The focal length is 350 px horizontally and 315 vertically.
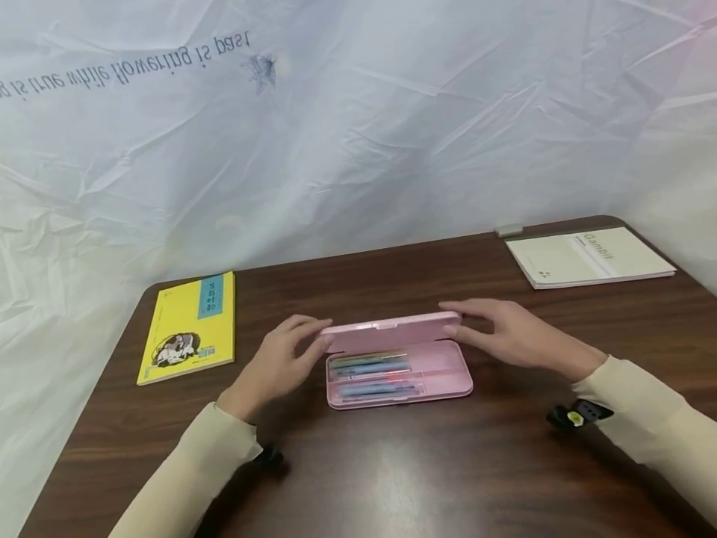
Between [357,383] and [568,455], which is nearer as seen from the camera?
[568,455]

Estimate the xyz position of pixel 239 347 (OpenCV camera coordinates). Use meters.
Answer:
(-0.210, 0.154, 0.598)

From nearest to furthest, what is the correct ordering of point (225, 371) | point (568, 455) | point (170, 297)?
point (568, 455), point (225, 371), point (170, 297)

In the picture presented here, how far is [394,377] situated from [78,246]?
0.601m

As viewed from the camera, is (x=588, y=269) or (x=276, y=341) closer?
(x=276, y=341)

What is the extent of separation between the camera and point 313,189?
1.952 feet

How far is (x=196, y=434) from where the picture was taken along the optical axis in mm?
366

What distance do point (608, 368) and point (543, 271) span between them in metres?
0.292

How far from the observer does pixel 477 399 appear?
0.477 metres

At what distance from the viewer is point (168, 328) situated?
0.632 meters

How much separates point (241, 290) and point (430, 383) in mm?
428

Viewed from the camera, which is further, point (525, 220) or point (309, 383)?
point (525, 220)

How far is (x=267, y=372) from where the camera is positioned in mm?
399

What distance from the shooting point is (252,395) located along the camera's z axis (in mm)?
388

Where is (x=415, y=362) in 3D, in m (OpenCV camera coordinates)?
(0.083, 0.152, 0.516)

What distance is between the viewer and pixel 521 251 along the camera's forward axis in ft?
2.165

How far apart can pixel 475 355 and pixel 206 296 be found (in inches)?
20.32

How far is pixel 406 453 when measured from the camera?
1.411 ft

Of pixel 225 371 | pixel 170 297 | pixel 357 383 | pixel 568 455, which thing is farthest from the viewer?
pixel 170 297

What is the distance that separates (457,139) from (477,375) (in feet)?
1.290

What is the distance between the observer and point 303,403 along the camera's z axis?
19.47 inches

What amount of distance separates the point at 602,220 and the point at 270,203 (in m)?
0.642

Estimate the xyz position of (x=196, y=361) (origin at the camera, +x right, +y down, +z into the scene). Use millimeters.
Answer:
(-273, 173, 567)
